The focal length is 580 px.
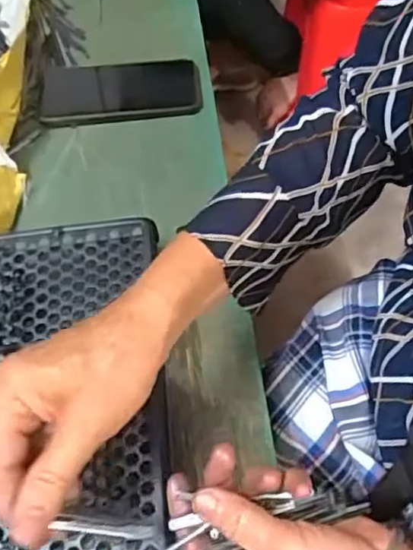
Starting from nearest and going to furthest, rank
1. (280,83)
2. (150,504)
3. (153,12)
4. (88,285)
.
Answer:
(150,504)
(88,285)
(153,12)
(280,83)

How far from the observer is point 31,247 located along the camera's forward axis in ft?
1.527

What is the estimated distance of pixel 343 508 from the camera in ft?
1.091

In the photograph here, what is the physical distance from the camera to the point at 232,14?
1003mm

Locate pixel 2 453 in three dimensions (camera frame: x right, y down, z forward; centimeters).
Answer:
(-9.6, 8.5, 30.0)

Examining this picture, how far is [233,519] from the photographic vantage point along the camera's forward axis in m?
0.319

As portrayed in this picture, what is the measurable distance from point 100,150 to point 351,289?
0.294 meters

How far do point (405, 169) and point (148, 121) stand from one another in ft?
0.988

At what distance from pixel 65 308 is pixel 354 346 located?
23.1 centimetres

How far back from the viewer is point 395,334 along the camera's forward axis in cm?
43.6

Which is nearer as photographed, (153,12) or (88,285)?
(88,285)

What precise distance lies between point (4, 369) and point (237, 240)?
13.9 cm

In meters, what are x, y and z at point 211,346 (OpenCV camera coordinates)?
(0.005, 0.056, 0.477)

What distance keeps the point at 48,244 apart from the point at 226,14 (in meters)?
0.706

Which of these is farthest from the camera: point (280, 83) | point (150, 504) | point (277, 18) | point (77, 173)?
point (280, 83)

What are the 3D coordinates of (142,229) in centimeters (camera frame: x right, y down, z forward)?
(-4.9, -3.6, 46.6)

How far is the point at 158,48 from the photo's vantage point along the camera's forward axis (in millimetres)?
656

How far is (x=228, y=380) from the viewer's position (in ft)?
1.525

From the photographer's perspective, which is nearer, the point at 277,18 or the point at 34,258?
the point at 34,258

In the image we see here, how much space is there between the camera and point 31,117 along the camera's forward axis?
62.0 cm

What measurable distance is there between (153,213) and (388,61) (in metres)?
0.313

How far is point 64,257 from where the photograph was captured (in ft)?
1.510
